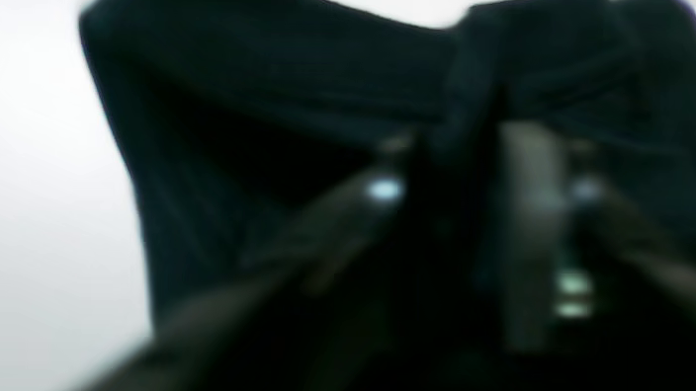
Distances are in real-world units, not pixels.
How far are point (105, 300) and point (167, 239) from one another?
0.104 ft

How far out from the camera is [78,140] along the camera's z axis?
20.4 cm

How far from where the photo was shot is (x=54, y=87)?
0.677 ft

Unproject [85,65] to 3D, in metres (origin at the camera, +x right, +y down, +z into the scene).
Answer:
(-0.085, -0.044, 0.203)

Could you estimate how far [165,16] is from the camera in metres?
0.195

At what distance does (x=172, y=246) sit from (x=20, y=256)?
0.049 meters

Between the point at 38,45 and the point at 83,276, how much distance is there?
80 mm

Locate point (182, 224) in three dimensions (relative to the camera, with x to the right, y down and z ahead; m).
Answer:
(-0.049, 0.009, 0.181)

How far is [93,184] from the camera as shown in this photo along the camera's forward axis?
0.660 ft

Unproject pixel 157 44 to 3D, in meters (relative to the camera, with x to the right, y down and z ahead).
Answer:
(-0.059, -0.049, 0.190)

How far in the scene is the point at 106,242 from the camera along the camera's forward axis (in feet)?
0.648

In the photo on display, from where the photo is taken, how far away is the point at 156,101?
0.613 feet

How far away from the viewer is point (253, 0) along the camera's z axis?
20.3 centimetres

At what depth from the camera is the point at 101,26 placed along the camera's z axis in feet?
0.665

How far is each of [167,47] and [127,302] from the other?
83mm

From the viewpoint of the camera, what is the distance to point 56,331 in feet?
0.628

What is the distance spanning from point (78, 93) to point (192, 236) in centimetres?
6.7

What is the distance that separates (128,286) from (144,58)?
74 millimetres
